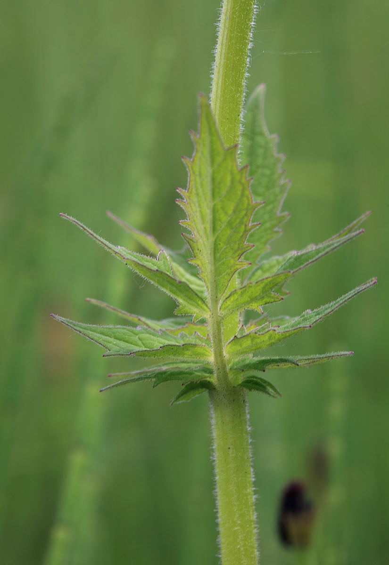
<question>Is the breadth of the opposite leaf pair smaller than 10 cm? (Y/N)</question>
<answer>Y</answer>
<question>Length of the leaf with toothed margin at column 216, row 206 (longest side)? Reply in plain English.</question>
<answer>Lengthwise, the leaf with toothed margin at column 216, row 206 comes in at around 3.9 cm.</answer>
<question>What's the camera's distance to the leaf with toothed margin at column 216, row 206? Reply in plain English.</question>
<answer>As far as I can tell, the leaf with toothed margin at column 216, row 206 is 16.6 cm from the camera.</answer>
<question>Give me the width of the leaf with toothed margin at column 216, row 206, please. Reply in plain English.</question>
<answer>The physical width of the leaf with toothed margin at column 216, row 206 comes out to 1.4 cm.</answer>
<question>Looking at this photo, what's the depth of the opposite leaf pair? Reply in plain English.</question>
<answer>From the viewpoint of this photo, the opposite leaf pair is 17.8 cm away.</answer>
